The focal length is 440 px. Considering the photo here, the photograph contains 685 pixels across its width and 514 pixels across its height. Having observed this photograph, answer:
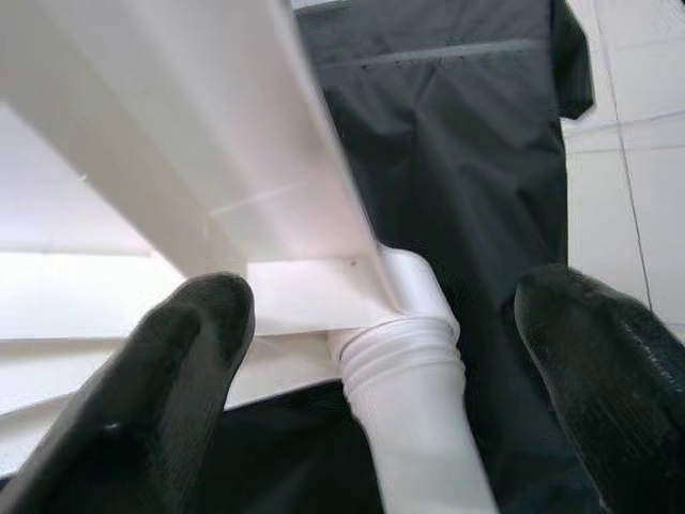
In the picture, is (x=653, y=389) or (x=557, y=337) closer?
(x=653, y=389)

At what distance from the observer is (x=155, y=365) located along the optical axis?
0.205 ft

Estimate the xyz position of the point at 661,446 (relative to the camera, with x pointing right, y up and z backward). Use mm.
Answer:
(42, -26, -58)

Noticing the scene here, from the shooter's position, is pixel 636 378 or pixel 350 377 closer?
pixel 636 378

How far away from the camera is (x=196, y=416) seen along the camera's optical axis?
0.231 ft

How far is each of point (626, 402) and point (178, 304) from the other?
73mm

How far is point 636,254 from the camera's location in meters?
0.868

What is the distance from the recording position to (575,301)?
0.078 metres

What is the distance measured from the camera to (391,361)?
0.148 metres

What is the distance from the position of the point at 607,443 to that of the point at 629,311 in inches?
0.85

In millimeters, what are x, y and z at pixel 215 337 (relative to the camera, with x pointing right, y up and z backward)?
(-24, -15, -79)

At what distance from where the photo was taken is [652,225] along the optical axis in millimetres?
878

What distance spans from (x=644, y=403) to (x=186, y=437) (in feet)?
0.219

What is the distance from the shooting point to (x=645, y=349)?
2.45 inches

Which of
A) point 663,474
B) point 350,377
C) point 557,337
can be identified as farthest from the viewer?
point 350,377

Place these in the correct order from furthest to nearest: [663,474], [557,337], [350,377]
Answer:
1. [350,377]
2. [557,337]
3. [663,474]

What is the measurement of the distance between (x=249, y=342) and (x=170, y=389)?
0.130ft

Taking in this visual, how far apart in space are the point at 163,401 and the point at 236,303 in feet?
0.106

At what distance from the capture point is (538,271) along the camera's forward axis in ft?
0.313

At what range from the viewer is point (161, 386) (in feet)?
0.199

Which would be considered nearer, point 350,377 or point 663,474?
point 663,474

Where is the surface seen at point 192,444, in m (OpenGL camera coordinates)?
(-0.025, -0.030, -0.069)

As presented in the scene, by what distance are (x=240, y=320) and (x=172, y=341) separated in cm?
2.7
